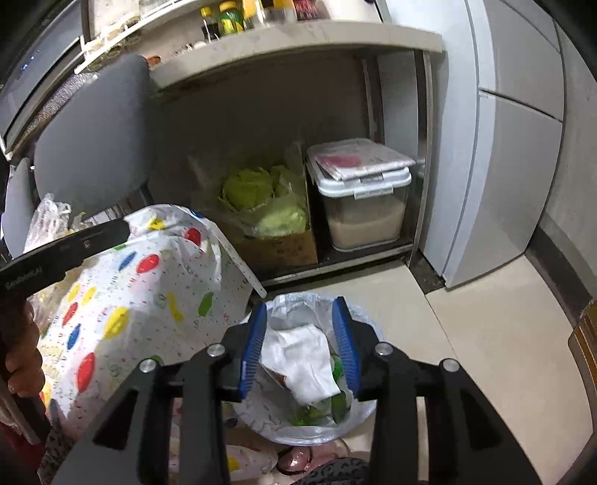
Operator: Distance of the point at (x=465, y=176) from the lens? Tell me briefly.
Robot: I'd estimate 43.4 cm.
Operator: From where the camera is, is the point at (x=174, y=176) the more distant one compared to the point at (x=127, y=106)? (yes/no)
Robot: Yes
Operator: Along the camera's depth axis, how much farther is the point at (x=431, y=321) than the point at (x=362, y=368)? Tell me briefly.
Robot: Looks like 50.9 cm.
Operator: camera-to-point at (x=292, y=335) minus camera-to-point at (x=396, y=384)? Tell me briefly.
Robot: About 34.1 cm.
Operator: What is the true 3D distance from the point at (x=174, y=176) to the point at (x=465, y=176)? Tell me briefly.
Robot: The distance is about 100.1 cm.
